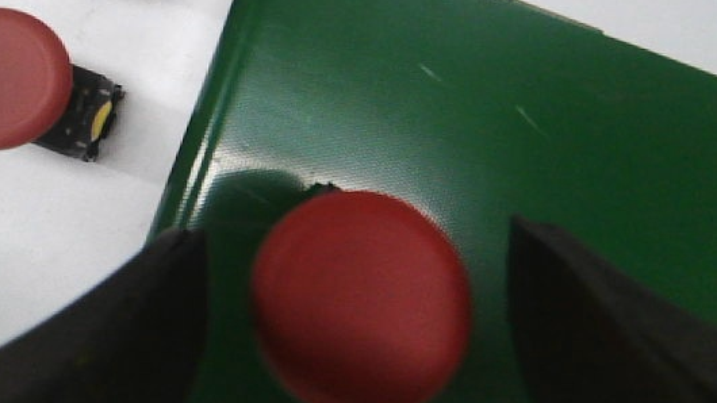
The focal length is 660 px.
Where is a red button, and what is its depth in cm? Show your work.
Position in the image: (360, 291)
Opposite edges: (253, 306), (470, 306)
Span in the image = 470 - 253 = 217 px
Physical span ≈ 3.7 cm
Depth = focal length * physical span / span in the image = 660 * 3.7 / 217 = 11.3 cm
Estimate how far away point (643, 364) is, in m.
0.080
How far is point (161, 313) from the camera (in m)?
0.098
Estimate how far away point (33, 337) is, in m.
0.079
